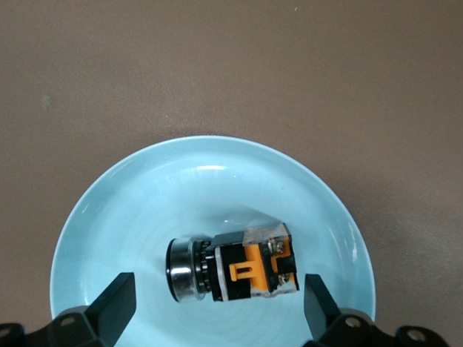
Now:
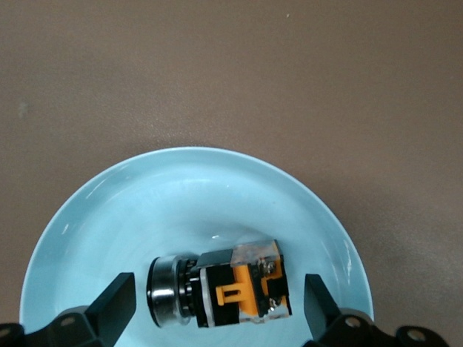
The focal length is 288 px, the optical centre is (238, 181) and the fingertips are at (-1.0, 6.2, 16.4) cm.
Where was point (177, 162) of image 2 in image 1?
[190, 150]
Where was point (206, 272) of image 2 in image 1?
[220, 250]
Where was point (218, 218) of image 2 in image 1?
[230, 203]
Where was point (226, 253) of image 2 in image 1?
[237, 235]
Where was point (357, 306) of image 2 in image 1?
[360, 286]
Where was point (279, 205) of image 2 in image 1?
[287, 191]
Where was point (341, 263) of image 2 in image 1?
[346, 246]
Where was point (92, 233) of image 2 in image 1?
[112, 218]
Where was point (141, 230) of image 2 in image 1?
[158, 214]
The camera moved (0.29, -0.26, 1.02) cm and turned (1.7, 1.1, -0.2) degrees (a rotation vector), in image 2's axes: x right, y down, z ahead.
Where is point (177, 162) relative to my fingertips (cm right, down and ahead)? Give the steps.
In image 1: (190, 150)
Lens distortion: small
Corrected for the turn = (190, 150) rotated by (-1.7, -1.1, 0.2) degrees = (185, 158)
Shift in x = 185 - 177 = 8 px, too small to triangulate
Depth ≈ 15.1 cm
Right of the camera = (x - centre x) × depth / focal length = (177 - 238) × 15.1 / 288 = -3.2 cm
Down from the camera = (y - centre y) × depth / focal length = (162 - 181) × 15.1 / 288 = -1.0 cm
Offset = (right, down, depth) - fingertips = (-3.2, -1.0, 15.1) - (-1.0, 6.2, 16.4) = (-2.2, -7.2, -1.3) cm
Between the fingers? no
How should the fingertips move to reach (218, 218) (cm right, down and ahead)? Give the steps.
In image 1: (230, 203)
Lens distortion: small
Corrected for the turn = (230, 203) rotated by (-1.7, -1.1, 0.2) degrees = (224, 212)
Shift in x = 224 - 218 = 6 px, too small to triangulate
Depth ≈ 15.6 cm
Right of the camera = (x - centre x) × depth / focal length = (218 - 238) × 15.6 / 288 = -1.1 cm
Down from the camera = (y - centre y) × depth / focal length = (218 - 181) × 15.6 / 288 = 2.0 cm
Offset = (right, down, depth) - fingertips = (-1.1, 2.0, 15.6) - (-1.0, 6.2, 16.4) = (-0.1, -4.2, -0.8) cm
Between the fingers? no
